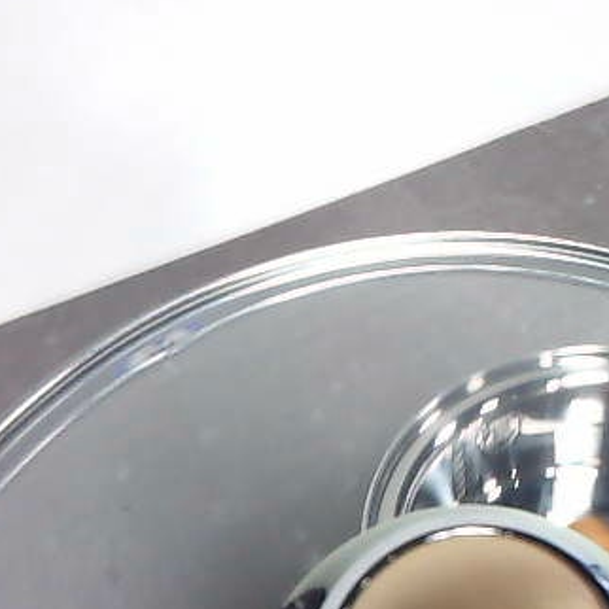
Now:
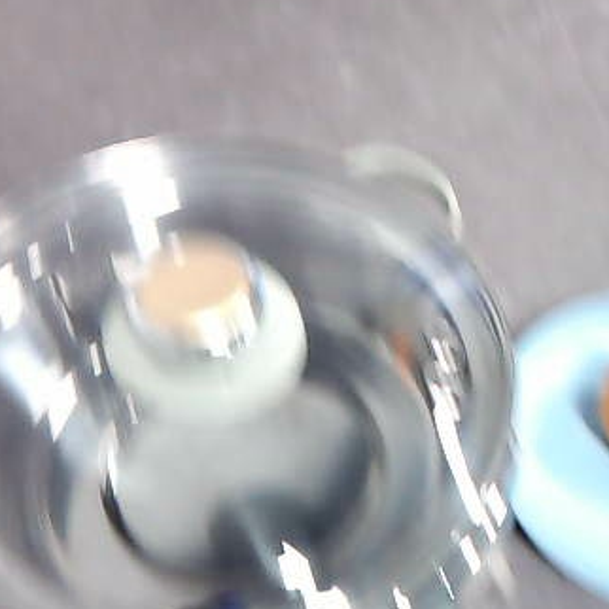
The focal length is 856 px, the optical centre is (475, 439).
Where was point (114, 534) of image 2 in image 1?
out of view
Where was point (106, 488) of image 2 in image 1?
hidden
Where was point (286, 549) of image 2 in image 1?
out of view
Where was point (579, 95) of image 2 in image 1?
out of view
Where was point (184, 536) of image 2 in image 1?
out of view
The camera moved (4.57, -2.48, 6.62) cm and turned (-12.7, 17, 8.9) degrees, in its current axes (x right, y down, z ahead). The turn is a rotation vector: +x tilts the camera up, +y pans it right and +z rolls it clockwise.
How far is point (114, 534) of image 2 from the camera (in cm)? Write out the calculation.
Same point in image 1: out of view, so can't triangulate
Depth: about 42.4 cm
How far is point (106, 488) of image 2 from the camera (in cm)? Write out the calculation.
Same point in image 1: hidden, so can't triangulate
Depth: about 42.8 cm
